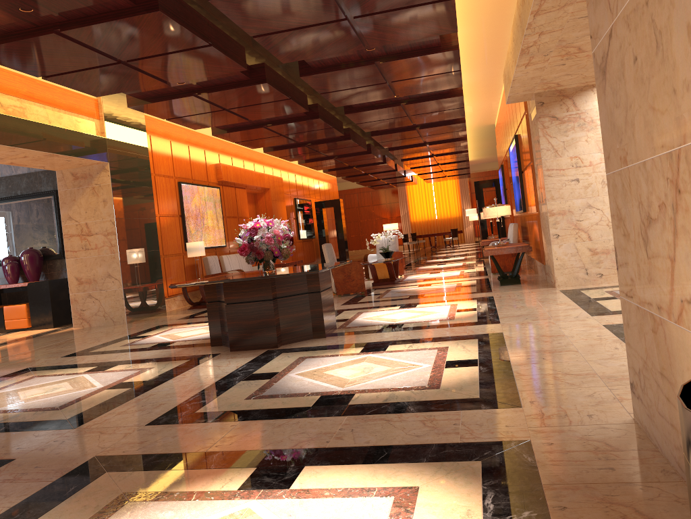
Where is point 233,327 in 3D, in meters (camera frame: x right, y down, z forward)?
(-1.14, 0.94, 6.12)

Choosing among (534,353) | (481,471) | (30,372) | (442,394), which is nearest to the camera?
(481,471)

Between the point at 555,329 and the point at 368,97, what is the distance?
18.6 ft

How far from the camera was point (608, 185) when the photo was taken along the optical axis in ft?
9.51

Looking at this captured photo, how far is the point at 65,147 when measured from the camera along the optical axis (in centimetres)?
905

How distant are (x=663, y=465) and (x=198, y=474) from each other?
6.61 ft

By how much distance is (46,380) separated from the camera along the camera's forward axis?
5716 millimetres

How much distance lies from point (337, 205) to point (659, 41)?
67.1ft

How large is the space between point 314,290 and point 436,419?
3251 mm

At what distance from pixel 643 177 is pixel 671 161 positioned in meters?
0.35

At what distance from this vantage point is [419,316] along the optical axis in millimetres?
7112

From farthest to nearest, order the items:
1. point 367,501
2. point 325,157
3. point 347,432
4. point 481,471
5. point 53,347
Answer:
1. point 325,157
2. point 53,347
3. point 347,432
4. point 481,471
5. point 367,501

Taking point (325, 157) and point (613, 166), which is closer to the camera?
point (613, 166)

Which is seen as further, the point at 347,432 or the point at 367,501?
the point at 347,432

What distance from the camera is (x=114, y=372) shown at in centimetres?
570

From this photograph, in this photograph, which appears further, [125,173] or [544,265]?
[125,173]

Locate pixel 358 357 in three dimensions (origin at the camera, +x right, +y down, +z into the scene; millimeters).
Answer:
(113, 1042, 5132)

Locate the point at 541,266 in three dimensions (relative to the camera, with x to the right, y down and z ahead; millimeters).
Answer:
(3286, 520, 10024)

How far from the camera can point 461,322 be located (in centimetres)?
637

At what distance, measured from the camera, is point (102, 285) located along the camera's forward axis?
1019 centimetres

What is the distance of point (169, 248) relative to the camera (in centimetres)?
1187

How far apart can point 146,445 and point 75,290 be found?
307 inches

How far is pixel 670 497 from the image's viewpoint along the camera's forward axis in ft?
6.88
